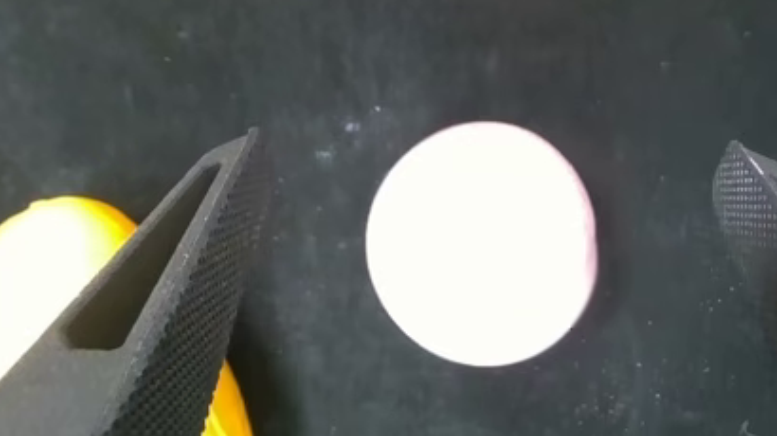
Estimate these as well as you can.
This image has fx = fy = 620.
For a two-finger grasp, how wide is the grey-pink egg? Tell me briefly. The width across the grey-pink egg works out to 6.2 centimeters.
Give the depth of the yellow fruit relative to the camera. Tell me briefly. Along the camera's viewing axis, the yellow fruit is 15.6 centimeters out.
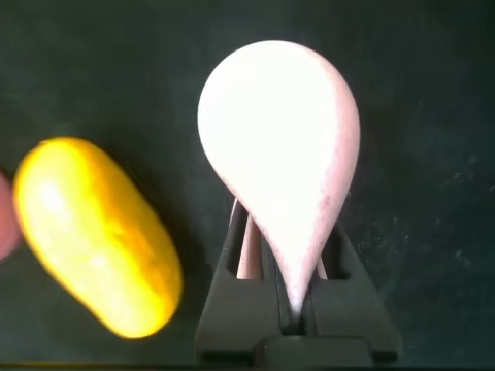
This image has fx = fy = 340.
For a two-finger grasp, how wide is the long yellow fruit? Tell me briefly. The width across the long yellow fruit works out to 6.1 centimeters.
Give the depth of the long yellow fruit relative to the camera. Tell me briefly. Along the camera's viewing axis, the long yellow fruit is 15.9 centimeters out.
